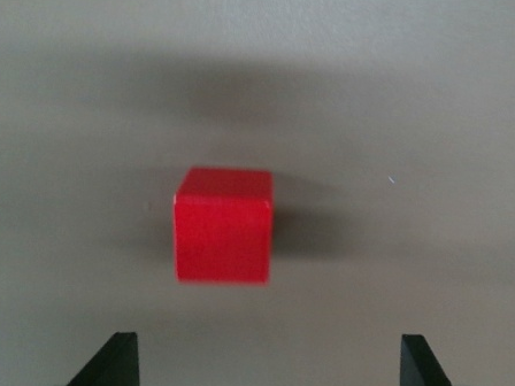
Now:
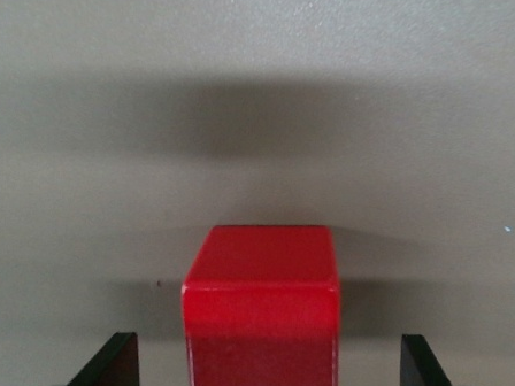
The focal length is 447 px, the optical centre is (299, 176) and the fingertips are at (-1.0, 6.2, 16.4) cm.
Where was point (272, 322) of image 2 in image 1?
[230, 225]
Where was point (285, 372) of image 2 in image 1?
[237, 257]
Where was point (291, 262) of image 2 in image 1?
[244, 189]
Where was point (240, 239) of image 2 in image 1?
[211, 175]
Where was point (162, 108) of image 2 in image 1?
[156, 75]
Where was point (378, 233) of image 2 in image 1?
[305, 177]
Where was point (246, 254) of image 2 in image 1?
[215, 183]
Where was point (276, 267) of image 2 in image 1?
[234, 191]
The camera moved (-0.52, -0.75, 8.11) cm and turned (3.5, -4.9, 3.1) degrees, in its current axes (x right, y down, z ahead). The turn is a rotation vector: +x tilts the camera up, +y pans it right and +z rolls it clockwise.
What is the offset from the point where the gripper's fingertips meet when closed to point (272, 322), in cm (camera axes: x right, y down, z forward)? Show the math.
Match in image 1: (230, 225)
Lens distortion: small
With the camera's turn undone = (230, 225) rotated by (-3.5, 4.9, -3.1) degrees = (272, 255)
Disparity in y = 255 − 322 = -67 px
Pixels from centre = 255 − 176 = 79 px
Depth = (focal length × move down − pixels from centre × move ahead) / disparity = (447 × (-0.75) − 79 × 8.11) / (-67) = (-335.25 − 640.69) / (-67) = -975.94 / (-67) = 14.6 cm
Right of the camera = (x − centre x) × depth / focal length = (272 − 299) × 14.6 / 447 = -0.9 cm
Down from the camera = (y − centre y) × depth / focal length = (322 − 176) × 14.6 / 447 = 4.8 cm
Offset = (right, down, depth) − fingertips = (-0.9, 4.8, 14.6) − (-1.0, 6.2, 16.4) = (0.1, -1.4, -1.8) cm
Between the fingers? maybe
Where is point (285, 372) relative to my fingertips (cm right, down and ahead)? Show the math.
Match in image 1: (237, 257)
Lens distortion: small
With the camera's turn undone = (237, 257) rotated by (-3.5, 4.9, -3.1) degrees = (280, 287)
Disparity in y = 287 − 372 = -85 px
Pixels from centre = 287 − 176 = 111 px
Depth = (focal length × move down − pixels from centre × move ahead) / disparity = (447 × (-0.75) − 111 × 8.11) / (-85) = (-335.25 − 900.21) / (-85) = -1235.46 / (-85) = 14.5 cm
Right of the camera = (x − centre x) × depth / focal length = (285 − 299) × 14.5 / 447 = -0.5 cm
Down from the camera = (y − centre y) × depth / focal length = (372 − 176) × 14.5 / 447 = 6.4 cm
Offset = (right, down, depth) − fingertips = (-0.5, 6.4, 14.5) − (-1.0, 6.2, 16.4) = (0.5, 0.2, -1.9) cm
Between the fingers? yes
